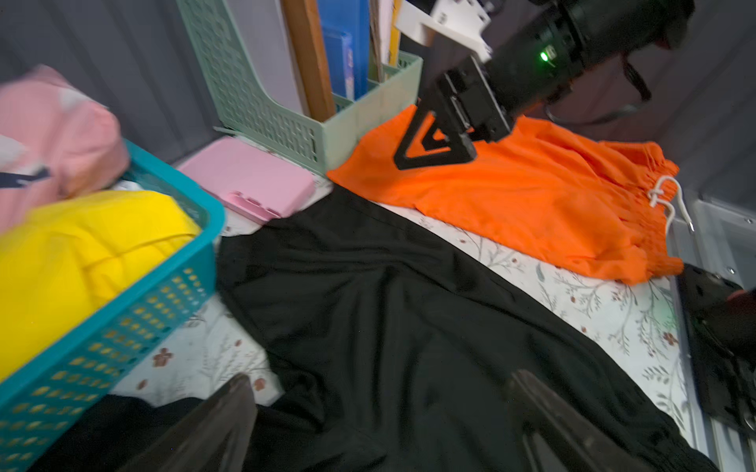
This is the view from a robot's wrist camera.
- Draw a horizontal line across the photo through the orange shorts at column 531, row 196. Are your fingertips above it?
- no
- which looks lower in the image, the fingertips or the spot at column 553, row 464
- the spot at column 553, row 464
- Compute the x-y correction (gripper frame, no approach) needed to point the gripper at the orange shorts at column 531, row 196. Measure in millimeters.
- 249 millimetres right, then 54 millimetres down
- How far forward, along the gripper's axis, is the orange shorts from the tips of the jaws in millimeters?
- 345 millimetres
